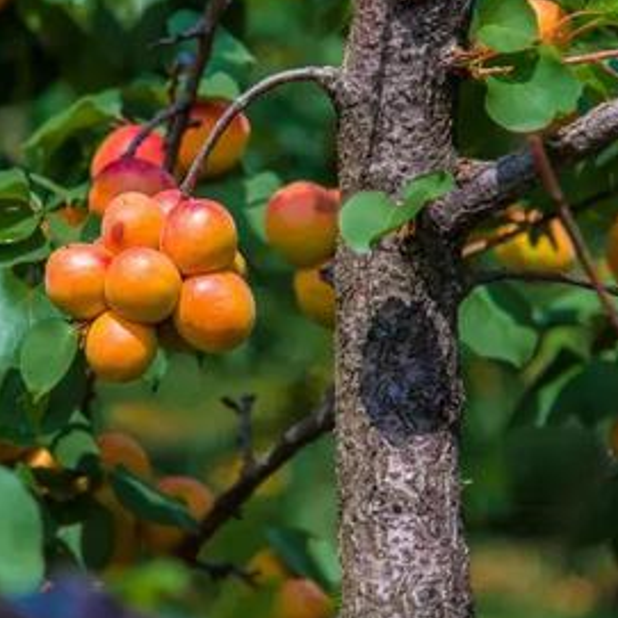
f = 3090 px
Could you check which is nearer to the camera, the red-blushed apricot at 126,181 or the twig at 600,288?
The twig, by the look of it.
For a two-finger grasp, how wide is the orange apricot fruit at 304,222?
Just about 0.04 m.
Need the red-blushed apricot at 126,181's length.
Maybe 0.04 m.
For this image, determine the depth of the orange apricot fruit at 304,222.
Close to 1.70 m.
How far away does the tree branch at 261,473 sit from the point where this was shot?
Estimated at 1.81 m.
